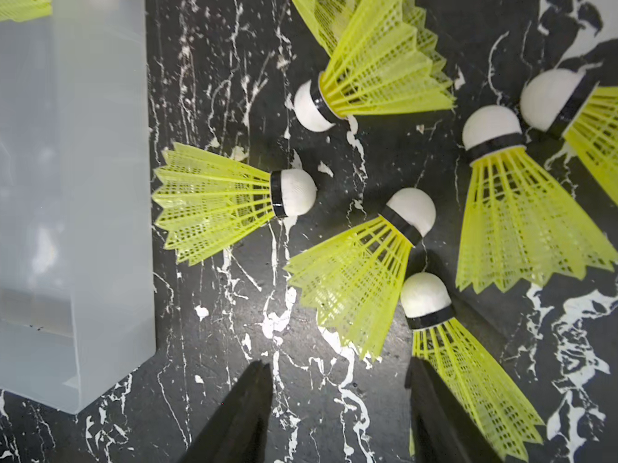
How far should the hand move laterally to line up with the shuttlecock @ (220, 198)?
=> Left 2.6 in
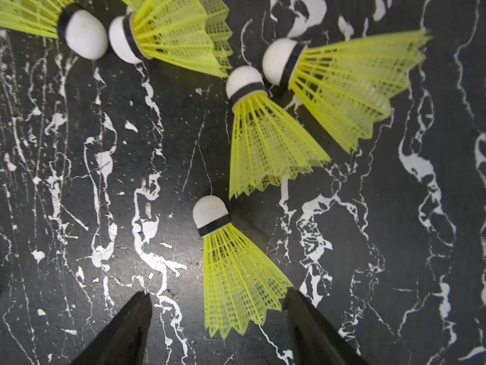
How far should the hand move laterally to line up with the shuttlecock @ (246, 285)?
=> Right 0.7 in
